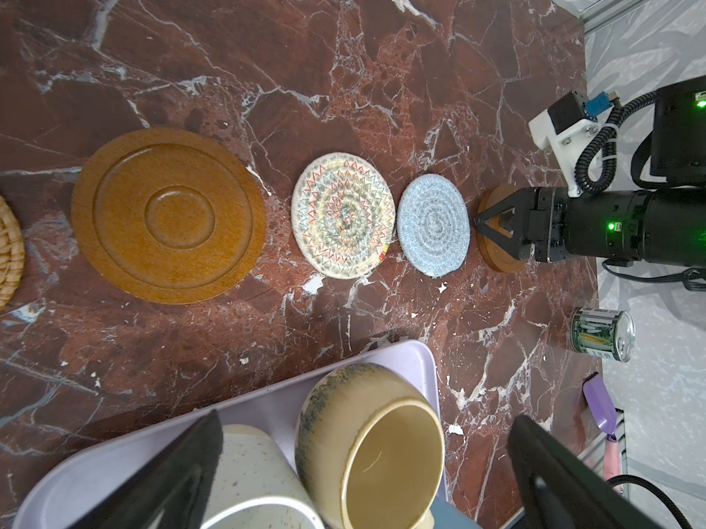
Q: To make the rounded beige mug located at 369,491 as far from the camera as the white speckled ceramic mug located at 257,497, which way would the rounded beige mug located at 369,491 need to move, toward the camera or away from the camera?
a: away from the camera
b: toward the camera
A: b
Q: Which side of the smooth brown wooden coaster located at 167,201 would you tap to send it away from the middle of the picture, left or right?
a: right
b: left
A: a
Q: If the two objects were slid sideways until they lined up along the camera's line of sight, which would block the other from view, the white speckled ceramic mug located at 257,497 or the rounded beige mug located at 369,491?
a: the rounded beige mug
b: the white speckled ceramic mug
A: b
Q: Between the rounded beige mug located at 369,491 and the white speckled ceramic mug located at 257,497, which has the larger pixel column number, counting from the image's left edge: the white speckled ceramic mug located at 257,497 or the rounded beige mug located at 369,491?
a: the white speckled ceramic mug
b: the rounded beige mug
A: b
